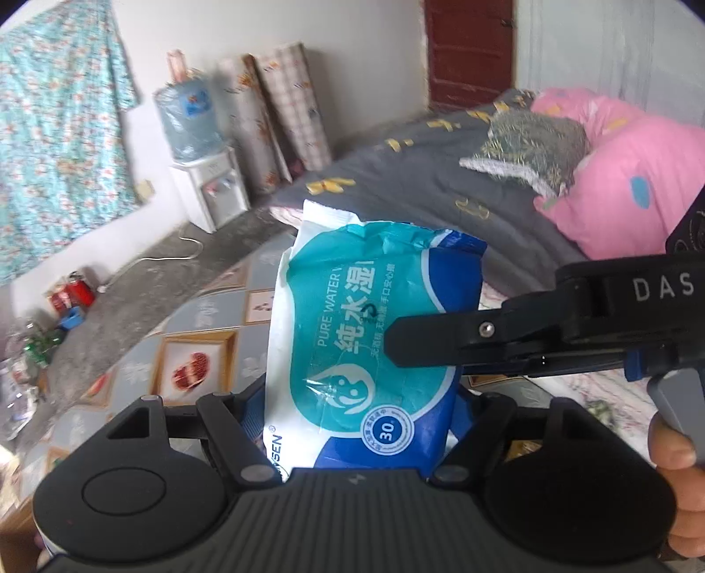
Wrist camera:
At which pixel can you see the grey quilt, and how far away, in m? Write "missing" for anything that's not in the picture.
[419, 190], 0.535 m
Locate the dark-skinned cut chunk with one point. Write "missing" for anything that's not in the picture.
missing
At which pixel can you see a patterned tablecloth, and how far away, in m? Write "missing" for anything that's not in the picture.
[198, 353], 0.412 m
